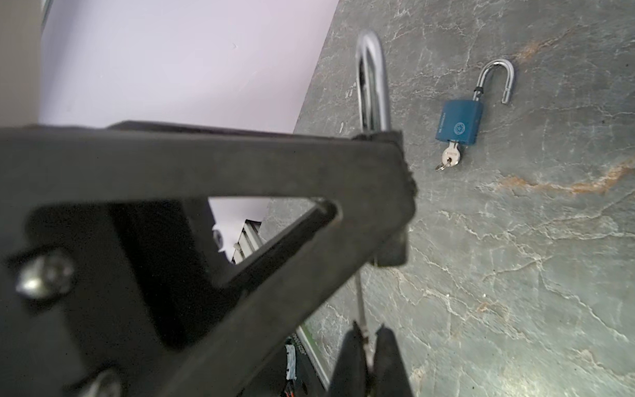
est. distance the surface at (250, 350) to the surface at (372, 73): 59 mm
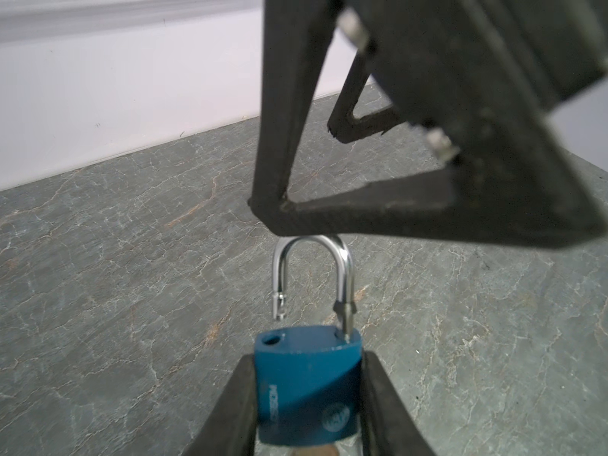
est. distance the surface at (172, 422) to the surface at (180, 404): 14 mm
